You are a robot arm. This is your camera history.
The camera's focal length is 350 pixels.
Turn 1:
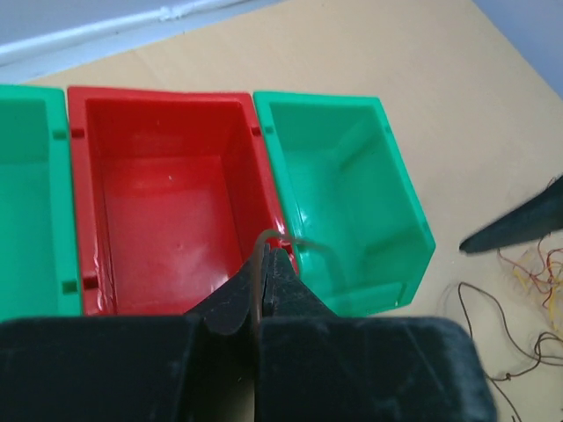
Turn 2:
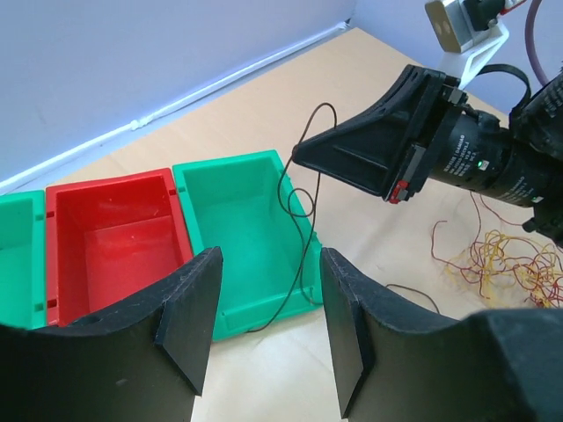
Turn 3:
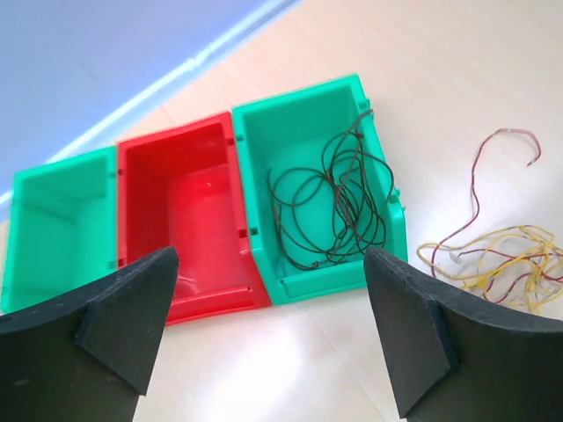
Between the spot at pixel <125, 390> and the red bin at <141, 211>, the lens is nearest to the spot at pixel <125, 390>.
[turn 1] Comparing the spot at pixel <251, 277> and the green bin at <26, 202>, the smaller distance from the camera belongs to the spot at pixel <251, 277>.
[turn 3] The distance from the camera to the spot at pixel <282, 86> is 41.2 centimeters.
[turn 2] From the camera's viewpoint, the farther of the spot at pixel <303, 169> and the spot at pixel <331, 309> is the spot at pixel <303, 169>.
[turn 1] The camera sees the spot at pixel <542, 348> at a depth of 37.4 centimeters.
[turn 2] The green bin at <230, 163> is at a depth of 38.5 centimeters.
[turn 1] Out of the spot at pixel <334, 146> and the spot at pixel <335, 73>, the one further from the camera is the spot at pixel <335, 73>.
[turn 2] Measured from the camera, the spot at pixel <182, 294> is 9.2 centimeters away.
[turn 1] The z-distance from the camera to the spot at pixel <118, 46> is 32.7 centimeters.
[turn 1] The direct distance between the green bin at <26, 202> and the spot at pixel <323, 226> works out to 23.8 centimeters.
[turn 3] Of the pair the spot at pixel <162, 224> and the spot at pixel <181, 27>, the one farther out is the spot at pixel <181, 27>.
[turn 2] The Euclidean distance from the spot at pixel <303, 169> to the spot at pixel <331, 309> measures 40.0 centimeters.
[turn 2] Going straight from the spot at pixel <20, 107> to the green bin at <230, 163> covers 24.5 centimeters.
